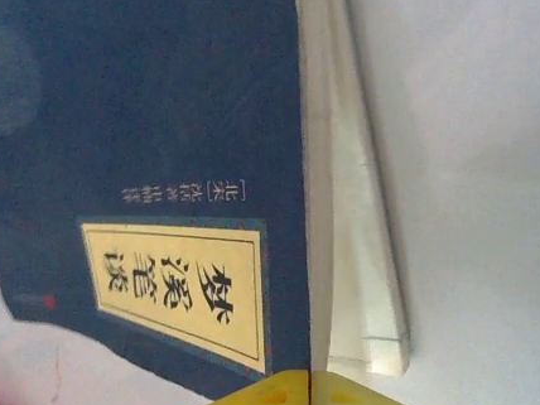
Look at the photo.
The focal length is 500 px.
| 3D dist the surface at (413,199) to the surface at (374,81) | 0.03 metres |
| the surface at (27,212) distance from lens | 0.20 metres |
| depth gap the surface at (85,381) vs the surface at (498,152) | 0.15 metres |
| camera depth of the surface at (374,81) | 0.10 metres |
